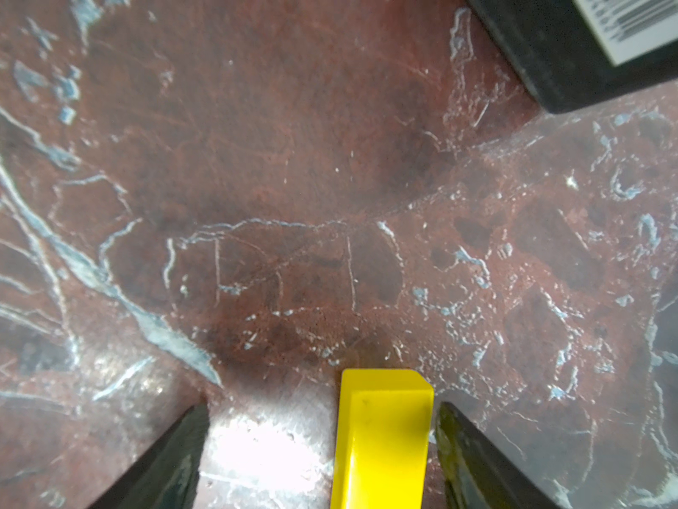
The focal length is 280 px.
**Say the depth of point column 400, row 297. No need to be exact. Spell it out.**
eleven centimetres

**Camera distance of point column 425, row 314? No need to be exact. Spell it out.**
eleven centimetres

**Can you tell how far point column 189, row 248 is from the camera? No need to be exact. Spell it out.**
nine centimetres

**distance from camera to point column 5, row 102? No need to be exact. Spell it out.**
seven centimetres

